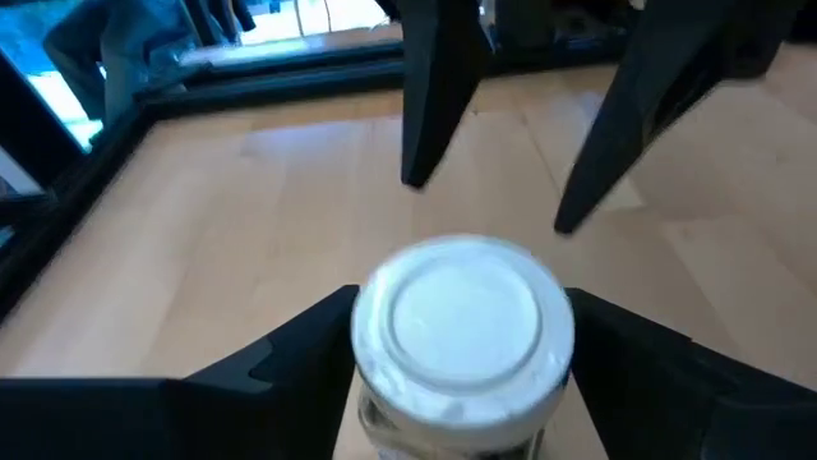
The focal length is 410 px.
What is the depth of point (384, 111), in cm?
36.3
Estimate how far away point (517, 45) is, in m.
0.378
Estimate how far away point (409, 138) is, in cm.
14.8
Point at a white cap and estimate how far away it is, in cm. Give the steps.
Location: (464, 313)
Edge pixels: (352, 343), (572, 343)
Size in pixels = 572 - 352 = 220 px
Actual size: about 4.3 cm
Distance from the camera = focal length * actual size / size in pixels = 410 * 4.3 / 220 = 8.0 cm
